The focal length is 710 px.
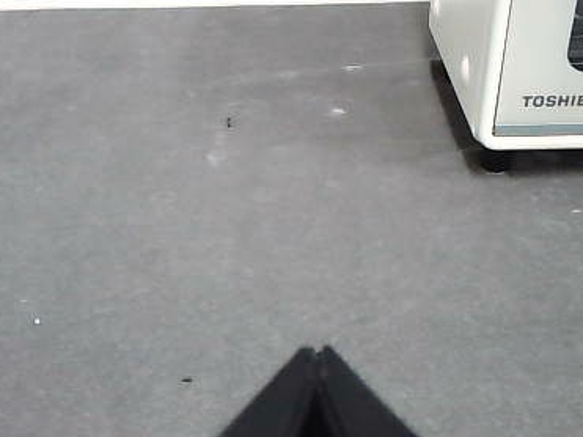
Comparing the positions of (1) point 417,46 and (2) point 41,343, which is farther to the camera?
(1) point 417,46

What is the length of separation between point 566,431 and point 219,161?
25.5 cm

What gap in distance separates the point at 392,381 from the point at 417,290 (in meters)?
0.060

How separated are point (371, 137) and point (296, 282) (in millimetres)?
155

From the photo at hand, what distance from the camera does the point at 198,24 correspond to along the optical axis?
65.2cm

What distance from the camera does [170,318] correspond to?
1.035 ft

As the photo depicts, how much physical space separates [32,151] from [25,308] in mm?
156

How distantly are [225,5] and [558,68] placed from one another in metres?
0.401

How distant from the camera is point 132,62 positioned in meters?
0.575

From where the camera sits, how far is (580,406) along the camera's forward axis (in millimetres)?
268

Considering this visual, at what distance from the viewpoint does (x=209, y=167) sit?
16.91 inches

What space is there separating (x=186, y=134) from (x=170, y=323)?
0.185m

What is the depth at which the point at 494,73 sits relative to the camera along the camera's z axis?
37.4 cm

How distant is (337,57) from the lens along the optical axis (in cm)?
57.7

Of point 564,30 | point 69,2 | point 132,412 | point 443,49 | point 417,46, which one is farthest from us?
point 69,2

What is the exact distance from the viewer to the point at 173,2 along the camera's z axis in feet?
2.259

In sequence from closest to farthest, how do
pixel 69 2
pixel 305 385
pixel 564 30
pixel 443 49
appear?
1. pixel 305 385
2. pixel 564 30
3. pixel 443 49
4. pixel 69 2

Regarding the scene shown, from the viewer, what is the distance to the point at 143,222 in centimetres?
37.9

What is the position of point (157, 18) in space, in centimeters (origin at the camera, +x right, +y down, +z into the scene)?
(-12.3, -18.5, 66.8)

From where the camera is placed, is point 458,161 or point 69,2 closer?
point 458,161

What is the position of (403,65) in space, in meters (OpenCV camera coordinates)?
(0.088, -0.120, 0.558)

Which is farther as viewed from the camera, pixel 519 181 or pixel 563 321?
pixel 519 181

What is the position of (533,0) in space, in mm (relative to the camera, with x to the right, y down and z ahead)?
(120, -108, 351)
